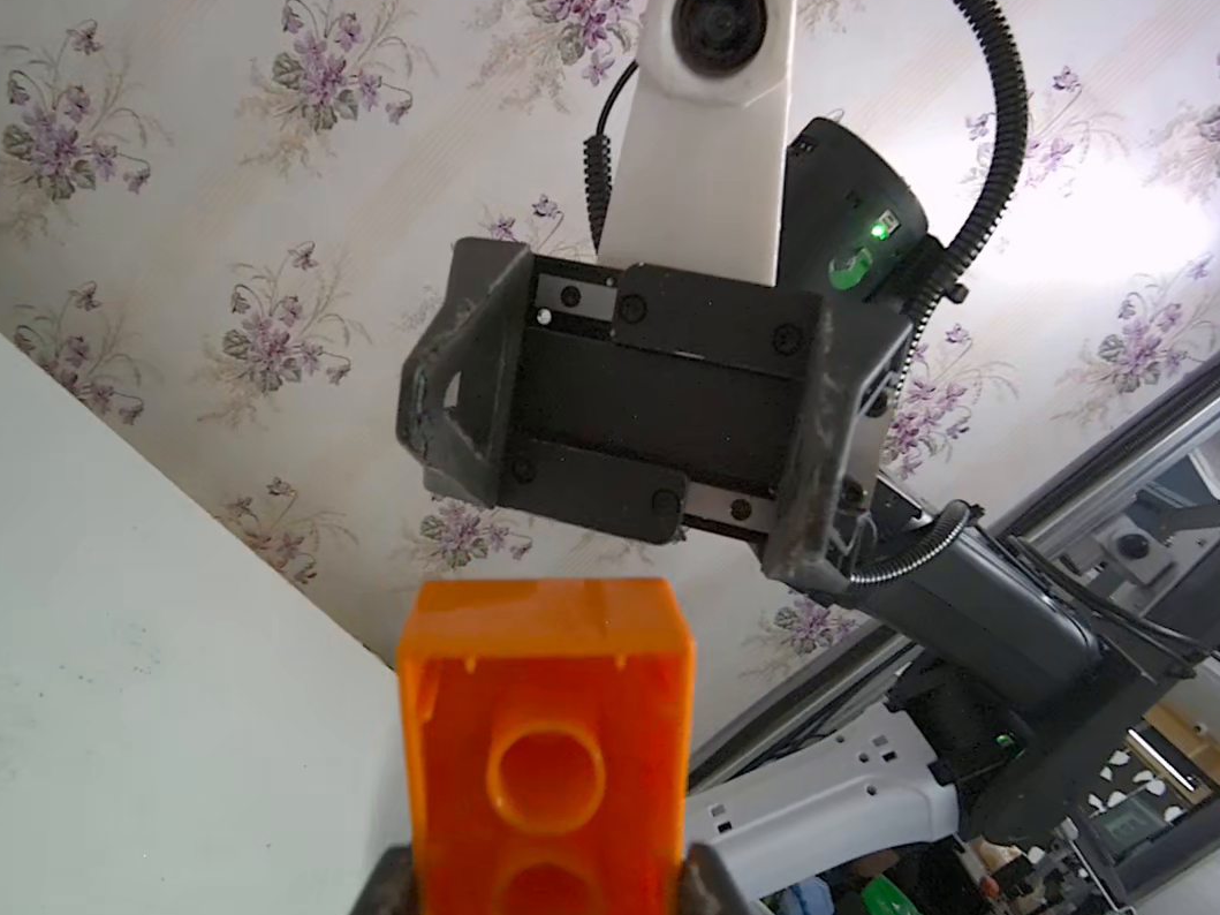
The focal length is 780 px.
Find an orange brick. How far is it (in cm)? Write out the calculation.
Location: (546, 675)
Endpoints: (413, 818), (682, 818)
Apparent span = 682 − 413 = 269 px
Real span ≈ 3.1 cm
Depth = focal length × real span ÷ apparent span = 780 × 3.1 ÷ 269 = 9.0 cm
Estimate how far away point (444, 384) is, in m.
0.176
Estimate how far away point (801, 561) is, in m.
0.185
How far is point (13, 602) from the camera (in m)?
0.438
